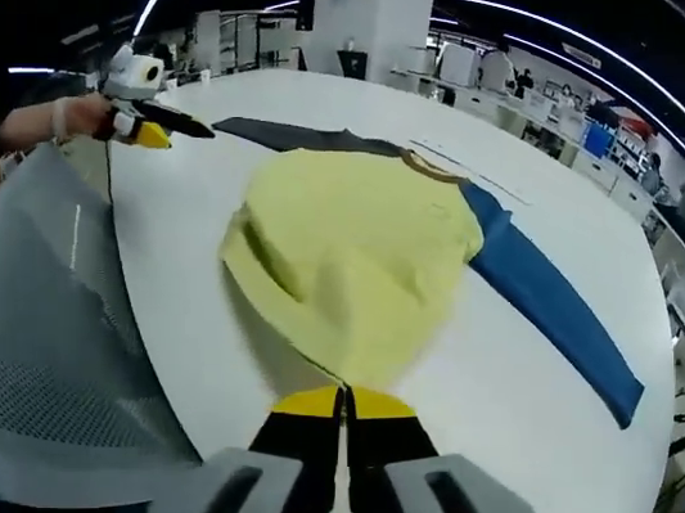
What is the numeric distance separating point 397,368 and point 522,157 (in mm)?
695

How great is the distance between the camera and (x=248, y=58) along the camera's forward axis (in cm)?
423.5

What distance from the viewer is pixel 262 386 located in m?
0.176

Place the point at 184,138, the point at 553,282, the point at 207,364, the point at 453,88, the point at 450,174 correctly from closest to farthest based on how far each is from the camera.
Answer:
the point at 207,364 < the point at 553,282 < the point at 450,174 < the point at 184,138 < the point at 453,88

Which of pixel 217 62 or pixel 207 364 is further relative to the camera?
pixel 217 62

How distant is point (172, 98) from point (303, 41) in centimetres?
275.0

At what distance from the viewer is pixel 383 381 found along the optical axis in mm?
173

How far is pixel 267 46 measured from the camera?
4035mm

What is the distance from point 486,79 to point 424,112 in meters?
3.463

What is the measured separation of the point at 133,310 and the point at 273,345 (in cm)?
15.3

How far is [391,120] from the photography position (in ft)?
2.055

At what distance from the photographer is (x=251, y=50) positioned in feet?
13.547

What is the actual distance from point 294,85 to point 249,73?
23.87 inches

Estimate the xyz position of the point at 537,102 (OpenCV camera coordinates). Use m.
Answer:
(1.596, -1.260, 1.506)

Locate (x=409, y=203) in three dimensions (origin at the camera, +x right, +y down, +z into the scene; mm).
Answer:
(87, -69, 341)

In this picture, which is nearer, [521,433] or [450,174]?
[521,433]

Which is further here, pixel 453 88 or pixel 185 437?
pixel 453 88

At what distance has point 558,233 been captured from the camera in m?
0.345

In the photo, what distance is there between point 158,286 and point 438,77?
2774 millimetres

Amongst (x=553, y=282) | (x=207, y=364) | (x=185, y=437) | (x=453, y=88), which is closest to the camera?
(x=185, y=437)

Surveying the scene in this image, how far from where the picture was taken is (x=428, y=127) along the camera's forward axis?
0.612 metres

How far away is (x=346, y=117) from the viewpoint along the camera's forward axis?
1.998 ft

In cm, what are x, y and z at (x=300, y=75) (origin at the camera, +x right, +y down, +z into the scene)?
(-21.4, -93.2, 115.2)
